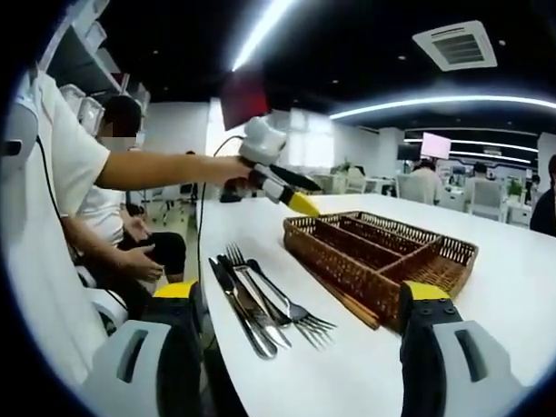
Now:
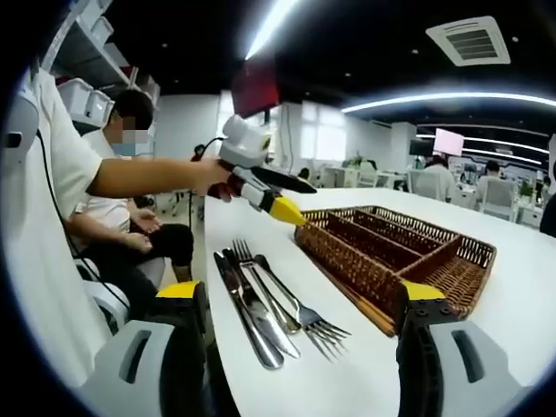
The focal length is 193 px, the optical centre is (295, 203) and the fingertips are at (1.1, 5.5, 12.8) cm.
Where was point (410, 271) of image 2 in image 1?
[390, 270]
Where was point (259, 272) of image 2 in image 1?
[252, 274]
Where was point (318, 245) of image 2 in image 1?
[305, 249]
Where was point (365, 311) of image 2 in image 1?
[349, 306]
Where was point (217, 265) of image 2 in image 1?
[213, 270]
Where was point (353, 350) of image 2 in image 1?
[339, 341]
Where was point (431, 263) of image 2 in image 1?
[413, 262]
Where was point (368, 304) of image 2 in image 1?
[352, 300]
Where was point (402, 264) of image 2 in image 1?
[383, 264]
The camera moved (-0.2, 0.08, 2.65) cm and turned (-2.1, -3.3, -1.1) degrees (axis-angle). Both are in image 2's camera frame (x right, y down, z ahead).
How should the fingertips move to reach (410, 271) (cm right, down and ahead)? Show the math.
Same point in image 1: (390, 270)
Lens distortion: too large to triangulate
Estimated depth ≈ 19.7 cm
Right of the camera ≈ 14.1 cm
Down from the camera ≈ 8.3 cm
Offset = (right, down, depth) − fingertips = (14.1, 8.3, 19.7) − (1.1, 5.5, 12.8) = (13.0, 2.8, 6.9) cm
Would closing now pinch that exact spot? no
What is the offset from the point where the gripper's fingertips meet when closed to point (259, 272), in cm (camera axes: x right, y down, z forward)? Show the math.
Same point in image 1: (252, 274)
Lens distortion: small
Without the rotation = (252, 274) rotated by (2.1, 3.3, 1.1) degrees = (263, 265)
Disparity in y = 265 − 272 = -7 px, too small to triangulate
Estimated depth ≈ 27.3 cm
Right of the camera ≈ -5.5 cm
Down from the camera ≈ 10.3 cm
Offset = (right, down, depth) − fingertips = (-5.5, 10.3, 27.3) − (1.1, 5.5, 12.8) = (-6.6, 4.8, 14.5) cm
Would closing now pinch that exact spot? no
